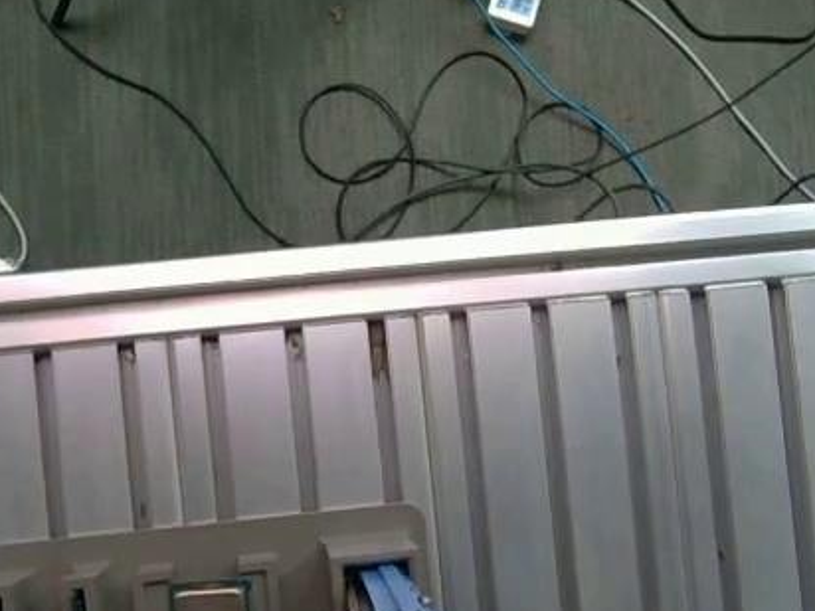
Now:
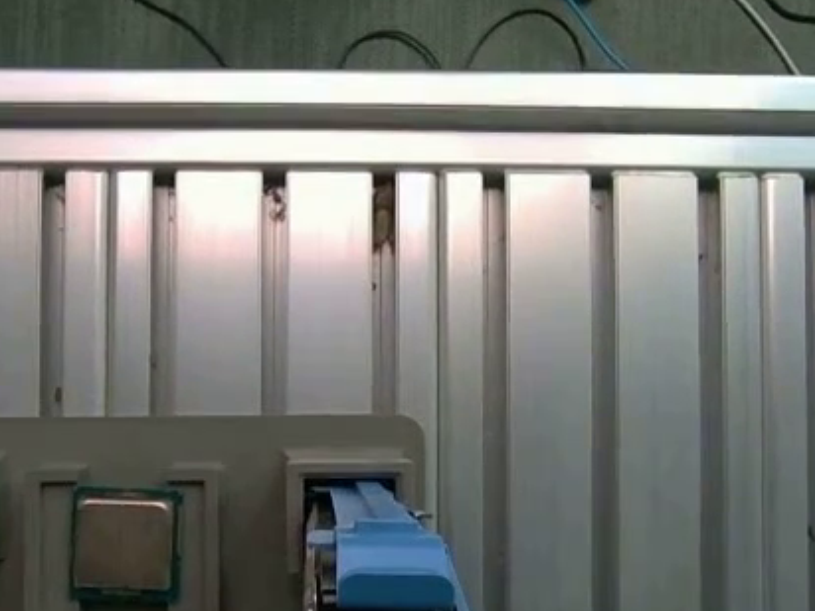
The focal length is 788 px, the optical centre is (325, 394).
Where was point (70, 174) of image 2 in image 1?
[137, 344]
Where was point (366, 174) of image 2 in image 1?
[362, 322]
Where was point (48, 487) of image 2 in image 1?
[149, 585]
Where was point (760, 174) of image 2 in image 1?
[657, 292]
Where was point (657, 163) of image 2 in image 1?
[578, 291]
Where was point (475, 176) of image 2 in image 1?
[444, 315]
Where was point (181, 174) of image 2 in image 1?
[222, 336]
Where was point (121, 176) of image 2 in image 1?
[177, 341]
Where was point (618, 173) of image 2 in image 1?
[550, 301]
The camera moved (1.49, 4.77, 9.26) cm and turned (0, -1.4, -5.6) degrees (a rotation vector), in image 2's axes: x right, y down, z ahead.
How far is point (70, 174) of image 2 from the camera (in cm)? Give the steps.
Same point in image 1: (137, 344)
Lens distortion: small
Corrected for the turn = (137, 344) rotated by (0, 1.4, 5.6) degrees = (163, 327)
Disparity in y = 327 − 174 = 153 px
Pixels from centre = 327 − 394 = -67 px
Depth = (focal length × move down − pixels from centre × move ahead) ÷ disparity = (788 × 4.77 − (-67) × 9.26) ÷ 153 = (3758.76 − (-620.42)) ÷ 153 = 4379.18 ÷ 153 = 28.6 cm
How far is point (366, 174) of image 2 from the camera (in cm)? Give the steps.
Same point in image 1: (362, 322)
Lens distortion: small
Corrected for the turn = (362, 322) rotated by (0, 1.4, 5.6) degrees = (388, 327)
Disparity in y = 327 − 174 = 153 px
Pixels from centre = 327 − 394 = -67 px
Depth = (focal length × move down − pixels from centre × move ahead) ÷ disparity = (788 × 4.77 − (-67) × 9.26) ÷ 153 = (3758.76 − (-620.42)) ÷ 153 = 4379.18 ÷ 153 = 28.6 cm
